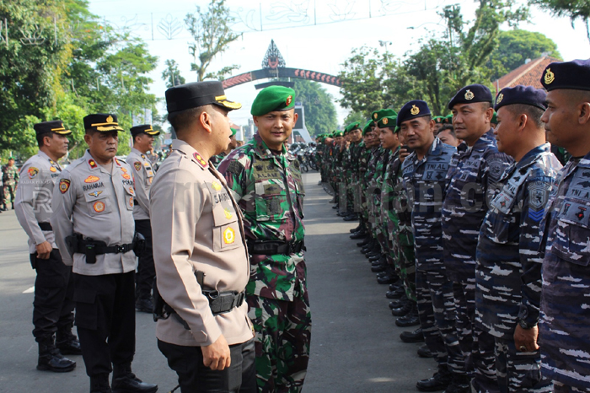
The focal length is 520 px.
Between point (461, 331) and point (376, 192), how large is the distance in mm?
4034

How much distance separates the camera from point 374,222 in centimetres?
775

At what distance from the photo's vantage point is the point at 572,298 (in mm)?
2027

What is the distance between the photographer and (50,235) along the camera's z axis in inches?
201

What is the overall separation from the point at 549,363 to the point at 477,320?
888 mm

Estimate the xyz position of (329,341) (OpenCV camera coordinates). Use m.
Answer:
(0.34, 1.42, 5.09)

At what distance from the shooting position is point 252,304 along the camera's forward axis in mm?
3105

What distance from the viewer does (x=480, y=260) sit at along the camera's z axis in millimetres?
2965

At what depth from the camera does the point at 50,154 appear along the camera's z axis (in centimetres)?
525

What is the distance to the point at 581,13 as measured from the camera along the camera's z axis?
369 inches

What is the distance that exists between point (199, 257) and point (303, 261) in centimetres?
119

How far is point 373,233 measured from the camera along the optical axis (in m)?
8.40

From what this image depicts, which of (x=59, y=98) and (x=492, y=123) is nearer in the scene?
(x=492, y=123)

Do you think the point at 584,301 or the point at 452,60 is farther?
the point at 452,60

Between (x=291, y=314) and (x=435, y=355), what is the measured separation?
1.55m

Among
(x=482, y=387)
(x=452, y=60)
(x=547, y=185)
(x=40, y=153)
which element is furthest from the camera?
(x=452, y=60)

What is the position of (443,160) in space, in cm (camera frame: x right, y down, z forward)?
(125, -30, 435)

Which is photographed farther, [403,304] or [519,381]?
[403,304]

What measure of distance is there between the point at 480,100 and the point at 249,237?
196 cm

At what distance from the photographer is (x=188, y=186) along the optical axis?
2207mm

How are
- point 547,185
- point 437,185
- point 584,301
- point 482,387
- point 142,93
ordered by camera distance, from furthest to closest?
point 142,93 → point 437,185 → point 482,387 → point 547,185 → point 584,301

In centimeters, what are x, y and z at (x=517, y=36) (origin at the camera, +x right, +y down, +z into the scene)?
(3260, -2344, 7600)

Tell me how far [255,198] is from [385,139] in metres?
3.36
